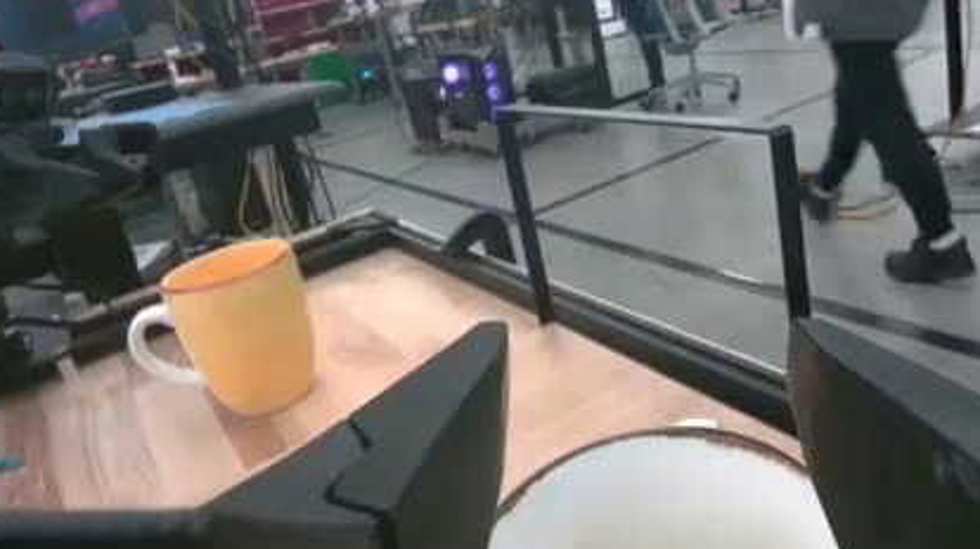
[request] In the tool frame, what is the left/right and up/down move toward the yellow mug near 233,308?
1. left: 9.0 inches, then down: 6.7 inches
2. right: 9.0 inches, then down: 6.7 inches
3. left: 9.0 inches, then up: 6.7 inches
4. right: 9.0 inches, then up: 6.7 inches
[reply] 1. left: 9.0 inches, then down: 6.7 inches
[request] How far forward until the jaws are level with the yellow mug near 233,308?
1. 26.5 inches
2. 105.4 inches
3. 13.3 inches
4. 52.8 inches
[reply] 3. 13.3 inches
